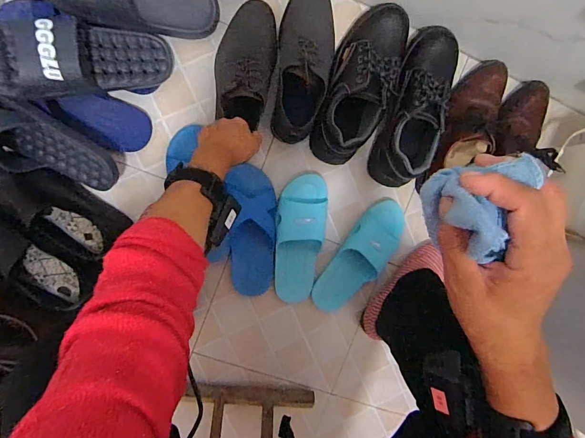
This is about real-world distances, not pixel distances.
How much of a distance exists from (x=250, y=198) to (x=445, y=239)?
0.48 meters

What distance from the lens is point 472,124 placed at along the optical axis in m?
0.67

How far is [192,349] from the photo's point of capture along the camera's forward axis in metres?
0.76

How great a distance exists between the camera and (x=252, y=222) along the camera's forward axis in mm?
692

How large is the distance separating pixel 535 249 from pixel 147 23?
2.150 ft

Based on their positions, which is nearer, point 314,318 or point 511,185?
point 511,185

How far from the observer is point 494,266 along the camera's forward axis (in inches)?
9.28

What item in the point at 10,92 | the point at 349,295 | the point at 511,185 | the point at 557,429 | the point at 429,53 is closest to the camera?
the point at 511,185

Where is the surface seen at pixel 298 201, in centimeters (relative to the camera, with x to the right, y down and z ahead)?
(1.2, -3.4, 71.5)

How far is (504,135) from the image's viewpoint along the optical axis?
2.200 feet

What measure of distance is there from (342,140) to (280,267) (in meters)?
0.27

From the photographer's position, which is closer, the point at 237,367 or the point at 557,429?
the point at 557,429

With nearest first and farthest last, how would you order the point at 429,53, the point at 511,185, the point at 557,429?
the point at 511,185 → the point at 557,429 → the point at 429,53

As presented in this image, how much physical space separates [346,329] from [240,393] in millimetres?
252

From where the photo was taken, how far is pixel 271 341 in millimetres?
779

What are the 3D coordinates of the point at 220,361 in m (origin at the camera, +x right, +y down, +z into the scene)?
(-0.147, 0.290, 0.768)

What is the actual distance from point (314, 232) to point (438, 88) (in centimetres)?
33.4

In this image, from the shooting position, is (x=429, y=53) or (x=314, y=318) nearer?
(x=429, y=53)

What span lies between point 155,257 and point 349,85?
45.5cm

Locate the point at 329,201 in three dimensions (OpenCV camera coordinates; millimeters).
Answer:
(74, -35, 751)

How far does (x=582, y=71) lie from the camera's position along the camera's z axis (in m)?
0.65

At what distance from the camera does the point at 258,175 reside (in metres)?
0.70

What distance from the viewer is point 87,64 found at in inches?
23.66
